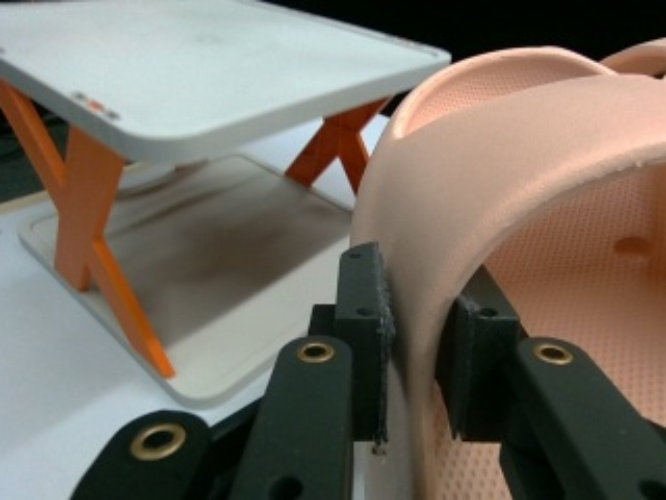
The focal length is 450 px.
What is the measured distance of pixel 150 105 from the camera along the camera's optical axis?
0.677 feet

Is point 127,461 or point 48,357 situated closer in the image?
point 127,461

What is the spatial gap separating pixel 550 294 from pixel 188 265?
27.9 cm

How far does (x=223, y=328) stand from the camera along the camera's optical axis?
320mm

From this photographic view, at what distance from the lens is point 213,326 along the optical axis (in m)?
0.322

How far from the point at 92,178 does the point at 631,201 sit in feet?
0.805

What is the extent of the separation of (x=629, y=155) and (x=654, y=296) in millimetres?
128

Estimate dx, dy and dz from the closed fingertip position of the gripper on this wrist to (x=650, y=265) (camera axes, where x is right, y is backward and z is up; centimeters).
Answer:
(11.1, -6.1, 0.1)

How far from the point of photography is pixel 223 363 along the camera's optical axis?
0.971ft

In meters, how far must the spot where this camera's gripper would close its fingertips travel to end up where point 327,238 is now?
0.302

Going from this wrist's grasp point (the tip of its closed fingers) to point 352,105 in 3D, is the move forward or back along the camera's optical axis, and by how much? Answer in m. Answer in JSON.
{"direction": "forward", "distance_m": 0.134}

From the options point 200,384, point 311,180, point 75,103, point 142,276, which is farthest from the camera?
point 311,180

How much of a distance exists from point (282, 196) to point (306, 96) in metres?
0.245

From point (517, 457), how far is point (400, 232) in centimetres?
5.1

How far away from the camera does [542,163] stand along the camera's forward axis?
0.255 ft

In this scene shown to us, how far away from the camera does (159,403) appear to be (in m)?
0.280

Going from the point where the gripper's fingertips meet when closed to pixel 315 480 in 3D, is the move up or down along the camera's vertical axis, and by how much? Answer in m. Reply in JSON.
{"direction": "down", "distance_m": 0.017}

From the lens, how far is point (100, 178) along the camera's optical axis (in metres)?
0.225

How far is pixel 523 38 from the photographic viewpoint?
3.975ft

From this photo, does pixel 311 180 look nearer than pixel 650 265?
No

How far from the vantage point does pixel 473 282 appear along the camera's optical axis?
0.273 ft

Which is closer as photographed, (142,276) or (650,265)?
(650,265)

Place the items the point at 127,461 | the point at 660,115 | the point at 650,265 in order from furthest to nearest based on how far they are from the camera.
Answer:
the point at 650,265 → the point at 660,115 → the point at 127,461

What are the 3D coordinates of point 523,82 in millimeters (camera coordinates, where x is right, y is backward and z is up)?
(76, -174, 67)

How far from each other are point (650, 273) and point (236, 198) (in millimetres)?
366

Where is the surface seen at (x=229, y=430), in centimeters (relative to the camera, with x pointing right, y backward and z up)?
(-1.5, -6.7, -2.6)

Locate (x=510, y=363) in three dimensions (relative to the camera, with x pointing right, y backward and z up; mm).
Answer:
(28, -70, -18)
